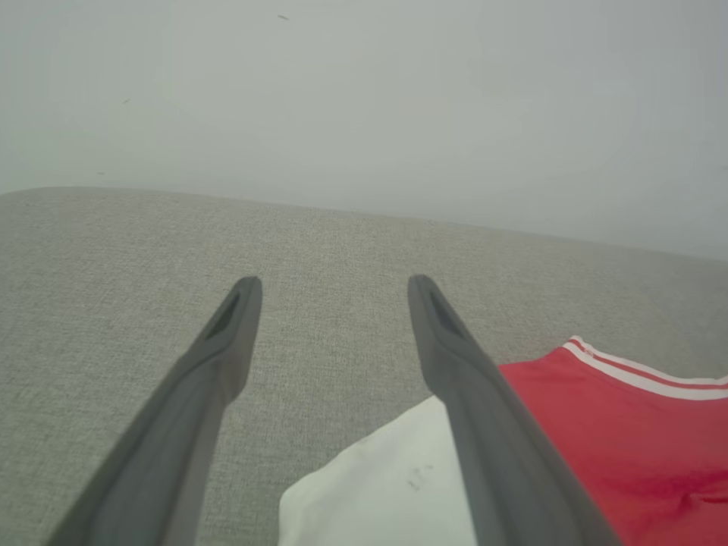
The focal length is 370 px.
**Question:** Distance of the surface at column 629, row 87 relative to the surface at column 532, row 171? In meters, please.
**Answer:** 0.149 m

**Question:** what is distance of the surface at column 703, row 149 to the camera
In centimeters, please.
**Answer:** 51.4 cm

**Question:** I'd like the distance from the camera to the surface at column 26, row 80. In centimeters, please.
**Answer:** 43.9 cm

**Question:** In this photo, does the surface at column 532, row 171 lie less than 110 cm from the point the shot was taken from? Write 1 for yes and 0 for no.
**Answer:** 1

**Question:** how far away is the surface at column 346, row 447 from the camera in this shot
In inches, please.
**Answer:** 7.1 in

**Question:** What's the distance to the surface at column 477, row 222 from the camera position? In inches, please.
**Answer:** 22.6 in

